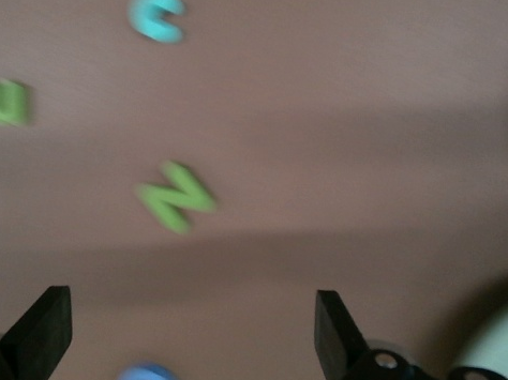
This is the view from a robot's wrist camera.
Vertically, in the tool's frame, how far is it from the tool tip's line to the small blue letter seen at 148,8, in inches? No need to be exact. 5 inches up
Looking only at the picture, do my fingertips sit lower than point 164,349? no
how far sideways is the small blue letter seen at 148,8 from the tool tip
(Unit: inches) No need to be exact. 1 inch left
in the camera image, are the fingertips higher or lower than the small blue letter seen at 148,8 lower
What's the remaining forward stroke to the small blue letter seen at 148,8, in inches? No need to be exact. 3 inches
